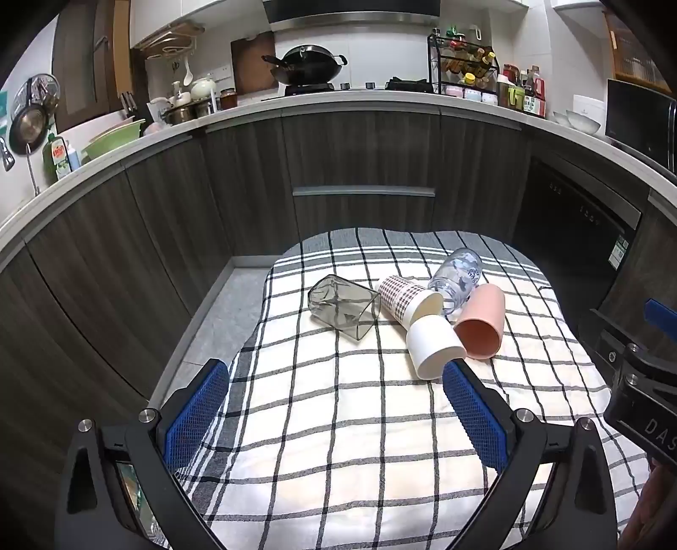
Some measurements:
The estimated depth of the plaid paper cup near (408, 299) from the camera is 34.3 cm.
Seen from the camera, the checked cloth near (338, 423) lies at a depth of 27.5 cm.
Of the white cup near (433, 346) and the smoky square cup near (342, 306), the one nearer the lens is the white cup.
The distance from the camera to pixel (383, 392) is 30.2 cm.
